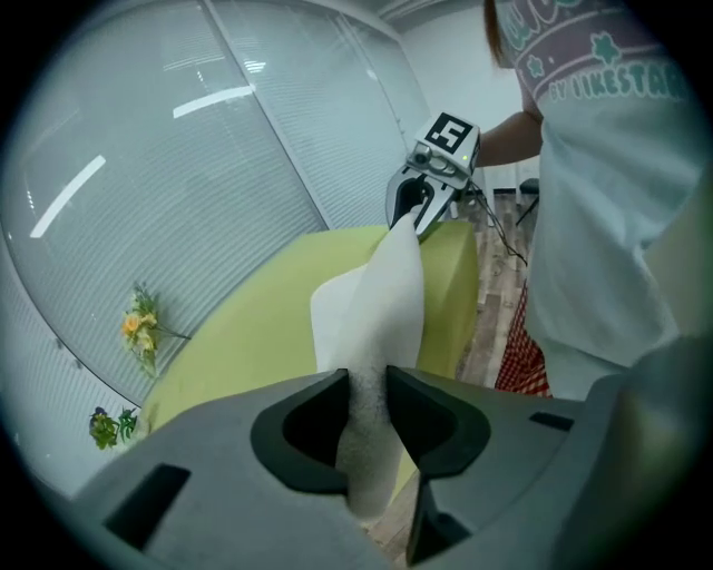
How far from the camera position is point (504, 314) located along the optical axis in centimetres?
80.6

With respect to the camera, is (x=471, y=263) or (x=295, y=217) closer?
(x=471, y=263)

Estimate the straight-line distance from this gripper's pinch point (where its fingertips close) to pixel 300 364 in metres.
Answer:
0.122

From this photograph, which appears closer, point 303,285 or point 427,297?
point 427,297

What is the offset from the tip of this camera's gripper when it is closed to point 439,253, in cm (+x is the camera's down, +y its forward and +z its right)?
(-10.0, 12.3, 10.8)

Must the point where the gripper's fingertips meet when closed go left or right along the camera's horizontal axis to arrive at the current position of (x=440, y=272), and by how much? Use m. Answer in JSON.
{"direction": "right", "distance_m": 0.095}

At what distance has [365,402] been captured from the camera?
0.342 feet

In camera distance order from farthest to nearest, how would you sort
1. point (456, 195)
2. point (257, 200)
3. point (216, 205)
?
point (257, 200)
point (216, 205)
point (456, 195)

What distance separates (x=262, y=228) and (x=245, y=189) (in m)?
0.152

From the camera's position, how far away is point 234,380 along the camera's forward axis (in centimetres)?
20.1

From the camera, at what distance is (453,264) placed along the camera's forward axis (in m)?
0.206

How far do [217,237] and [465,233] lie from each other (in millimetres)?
672

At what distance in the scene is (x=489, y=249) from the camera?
1.183 meters

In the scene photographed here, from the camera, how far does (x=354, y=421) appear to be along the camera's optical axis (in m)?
0.101

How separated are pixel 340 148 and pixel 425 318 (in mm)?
912

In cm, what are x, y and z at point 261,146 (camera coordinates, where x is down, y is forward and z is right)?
(-51.1, 46.1, -36.8)

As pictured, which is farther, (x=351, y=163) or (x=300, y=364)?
(x=351, y=163)

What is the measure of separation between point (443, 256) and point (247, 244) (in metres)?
0.605

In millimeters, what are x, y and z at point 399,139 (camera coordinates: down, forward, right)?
(-1123, 1046, 296)

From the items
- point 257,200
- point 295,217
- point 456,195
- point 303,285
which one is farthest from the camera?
point 295,217

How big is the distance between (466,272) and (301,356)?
10.07 inches

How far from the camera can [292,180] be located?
0.584 m

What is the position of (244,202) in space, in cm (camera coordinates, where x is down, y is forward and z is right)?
(-28.7, 48.1, -40.5)

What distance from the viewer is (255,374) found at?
197 mm

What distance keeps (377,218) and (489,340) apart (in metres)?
0.948

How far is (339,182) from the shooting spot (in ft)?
2.418

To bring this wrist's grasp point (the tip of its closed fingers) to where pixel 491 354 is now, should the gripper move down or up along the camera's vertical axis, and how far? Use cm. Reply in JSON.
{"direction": "down", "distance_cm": 31.1}
